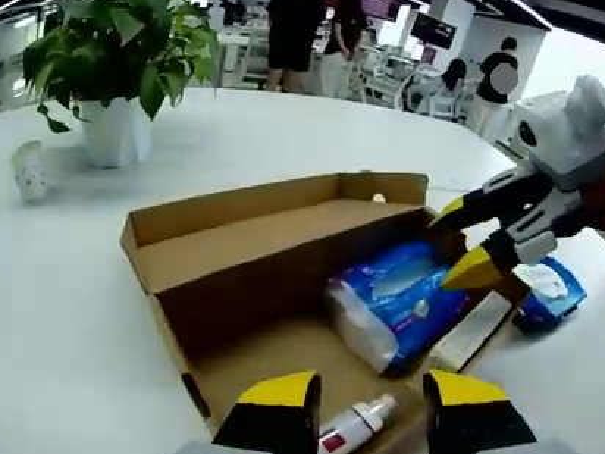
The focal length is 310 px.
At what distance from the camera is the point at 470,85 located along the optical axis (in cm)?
310.5

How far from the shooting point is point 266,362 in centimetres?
24.9

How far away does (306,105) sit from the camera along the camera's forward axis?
0.916 m

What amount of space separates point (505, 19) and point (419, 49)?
11.137ft

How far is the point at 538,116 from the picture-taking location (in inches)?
6.46

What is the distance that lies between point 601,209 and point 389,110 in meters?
0.993

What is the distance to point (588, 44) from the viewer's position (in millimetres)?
2806

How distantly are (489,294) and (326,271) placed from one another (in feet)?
0.539

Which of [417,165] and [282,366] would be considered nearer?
[282,366]

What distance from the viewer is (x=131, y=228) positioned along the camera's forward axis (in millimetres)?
289

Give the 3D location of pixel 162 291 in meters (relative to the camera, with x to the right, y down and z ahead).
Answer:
(-0.095, 0.040, 0.188)

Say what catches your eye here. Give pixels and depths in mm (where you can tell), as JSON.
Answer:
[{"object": "box", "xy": [279, 274], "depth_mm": 252}, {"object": "bench", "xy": [28, 316]}, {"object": "tube", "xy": [354, 428], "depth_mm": 182}]

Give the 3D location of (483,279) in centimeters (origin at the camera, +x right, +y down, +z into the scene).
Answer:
(13.4, 4.0, 20.1)

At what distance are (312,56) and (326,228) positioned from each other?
2.859 metres

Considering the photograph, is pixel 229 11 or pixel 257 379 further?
pixel 229 11

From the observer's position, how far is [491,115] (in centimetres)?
318.5

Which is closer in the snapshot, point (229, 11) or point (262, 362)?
point (262, 362)

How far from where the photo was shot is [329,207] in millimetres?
385
